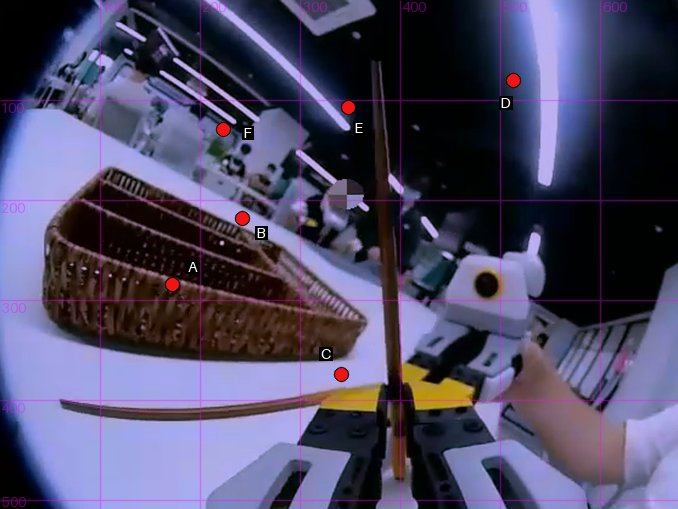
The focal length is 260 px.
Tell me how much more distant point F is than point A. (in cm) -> 342.1 cm
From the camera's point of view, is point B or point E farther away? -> point E
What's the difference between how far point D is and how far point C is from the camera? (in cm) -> 123.9 cm
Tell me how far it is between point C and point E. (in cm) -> 365.5 cm
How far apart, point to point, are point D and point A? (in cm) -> 259.8 cm
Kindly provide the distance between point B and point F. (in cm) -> 372.7 cm
